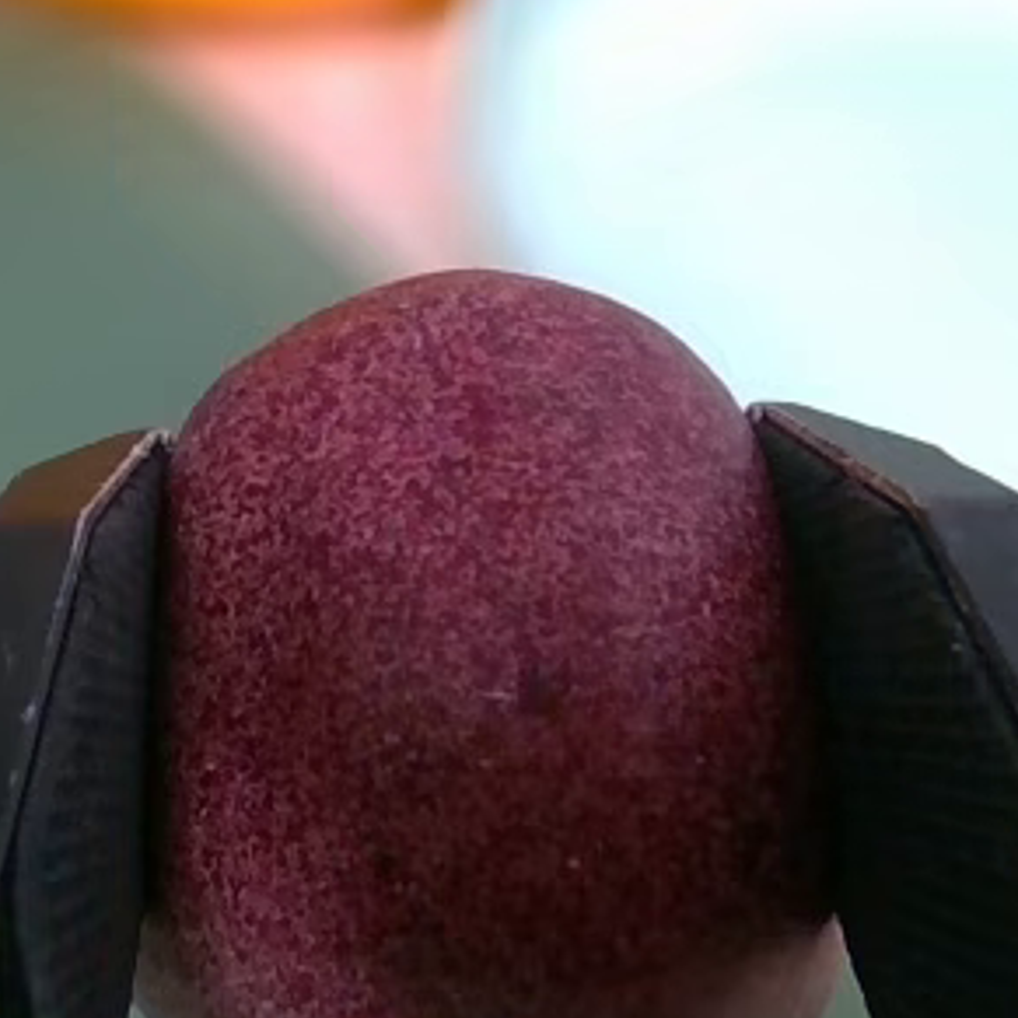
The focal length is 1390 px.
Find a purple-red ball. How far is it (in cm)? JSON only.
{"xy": [491, 921], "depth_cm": 7.6}
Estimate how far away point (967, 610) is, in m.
0.070
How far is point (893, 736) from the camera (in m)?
0.075
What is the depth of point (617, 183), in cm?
22.7
